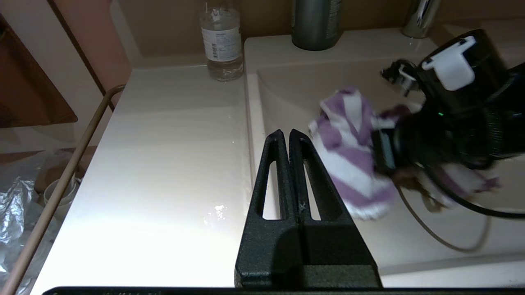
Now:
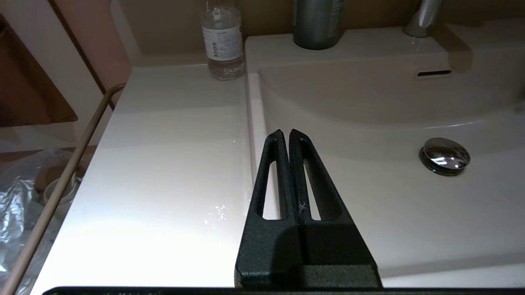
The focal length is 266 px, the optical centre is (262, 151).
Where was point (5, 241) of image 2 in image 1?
[5, 241]
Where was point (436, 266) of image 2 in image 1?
[434, 265]
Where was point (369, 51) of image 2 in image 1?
[367, 52]
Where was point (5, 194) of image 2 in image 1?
[5, 194]
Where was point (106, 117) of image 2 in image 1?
[105, 118]
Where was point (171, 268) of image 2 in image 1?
[171, 267]
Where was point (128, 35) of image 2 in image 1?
[128, 36]
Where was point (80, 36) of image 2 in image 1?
[80, 37]
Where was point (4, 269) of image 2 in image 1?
[4, 270]
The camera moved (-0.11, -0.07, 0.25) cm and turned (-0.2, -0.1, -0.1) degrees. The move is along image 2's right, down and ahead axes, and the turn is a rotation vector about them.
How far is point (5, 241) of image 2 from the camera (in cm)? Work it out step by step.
In image 1: (5, 241)
Lens distortion: small
Without the rotation = (5, 241) rotated by (0.2, 0.1, 0.1) degrees = (6, 239)
Parallax in y = 239 - 241 = -2 px, too small to triangulate
Depth by eye ≈ 51.6 cm
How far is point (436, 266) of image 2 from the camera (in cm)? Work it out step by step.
In image 1: (434, 265)
Lens distortion: small
Without the rotation = (434, 265) rotated by (0.2, 0.1, 0.1) degrees = (434, 264)
Parallax in x = 434 - 436 = -2 px, too small to triangulate
Depth by eye ≈ 30.8 cm
